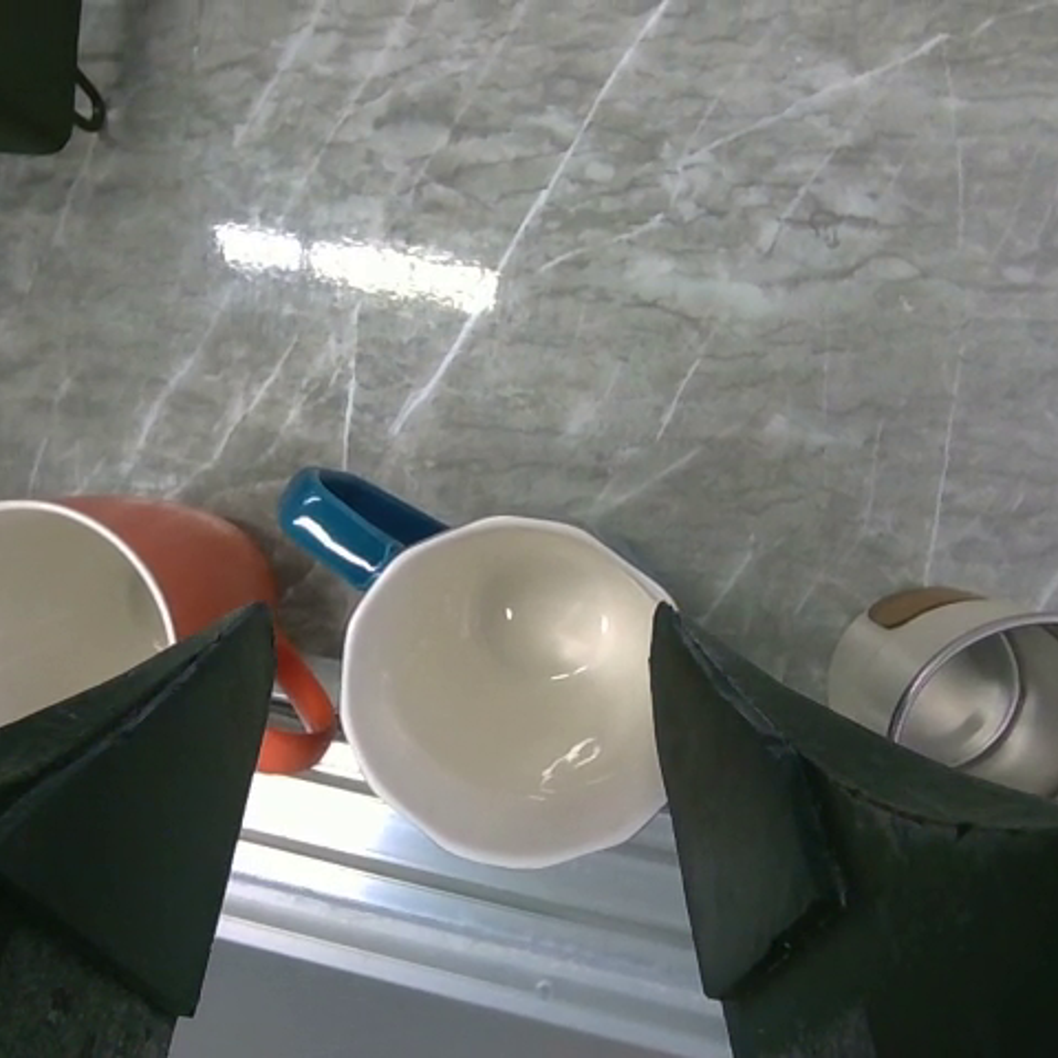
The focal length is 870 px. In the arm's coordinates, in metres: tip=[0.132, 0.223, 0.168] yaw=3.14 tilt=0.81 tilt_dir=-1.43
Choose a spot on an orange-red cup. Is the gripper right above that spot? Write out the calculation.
Orange-red cup: at (34, 600)
Spot straight below the gripper: (544, 542)
Offset right in the picture ≈ -0.152 m
Offset up in the picture ≈ -0.014 m
Picture right, in the arm's axes = (cos(yaw), sin(yaw)) = (cos(3.14), sin(3.14)) = (-1.000, 0.002)
Picture up, in the arm's axes = (-sin(yaw), cos(yaw)) = (-0.002, -1.000)
Move = offset right × picture right + offset up × picture up = -0.152 × (-1.000, 0.002) + (-0.014) × (-0.002, -1.000) = (0.152, 0.014) m
Goal = tip + move = (0.132, 0.223) + (0.152, 0.014) = (0.284, 0.237) m
Distance to move = √(0.152² + 0.014²) = 0.153 m
Lined up (within 0.02 m)? 0.153 ≥ 0.02, so no
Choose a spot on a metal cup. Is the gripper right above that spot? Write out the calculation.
Metal cup: at (1052, 706)
Spot straight below the gripper: (544, 542)
Offset right in the picture ≈ 0.164 m
Offset up in the picture ≈ -0.049 m
Picture right, in the arm's axes = (cos(yaw), sin(yaw)) = (cos(3.14), sin(3.14)) = (-1.000, 0.002)
Picture up, in the arm's axes = (-sin(yaw), cos(yaw)) = (-0.002, -1.000)
Move = offset right × picture right + offset up × picture up = 0.164 × (-1.000, 0.002) + (-0.049) × (-0.002, -1.000) = (-0.164, 0.049) m
Goal = tip + move = (0.132, 0.223) + (-0.164, 0.049) = (-0.032, 0.272) m
Distance to move = √((-0.164)² + 0.049²) = 0.171 m
Lined up (within 0.02 m)? 0.171 ≥ 0.02, so no
